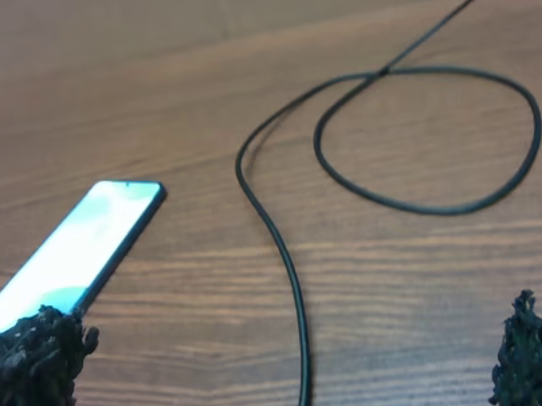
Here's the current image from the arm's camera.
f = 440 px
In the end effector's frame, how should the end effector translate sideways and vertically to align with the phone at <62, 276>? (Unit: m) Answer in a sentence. Shift 0.163 m left and 0.119 m down.
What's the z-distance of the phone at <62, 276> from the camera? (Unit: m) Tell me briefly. Close to 0.301 m.
